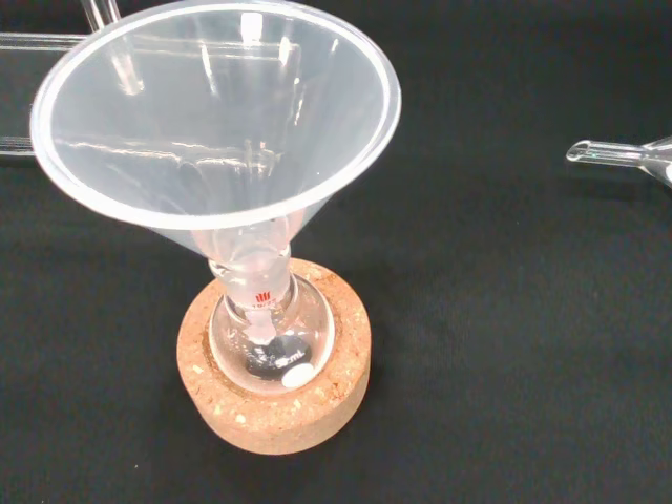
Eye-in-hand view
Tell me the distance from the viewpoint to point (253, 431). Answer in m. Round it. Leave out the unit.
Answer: 0.24
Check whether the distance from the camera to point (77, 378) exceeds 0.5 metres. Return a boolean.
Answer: False
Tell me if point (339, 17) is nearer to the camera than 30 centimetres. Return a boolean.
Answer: False
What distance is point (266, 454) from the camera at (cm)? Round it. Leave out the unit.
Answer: 26
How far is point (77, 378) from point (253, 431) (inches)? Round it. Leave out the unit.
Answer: 4
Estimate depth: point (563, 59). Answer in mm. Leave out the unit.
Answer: 399
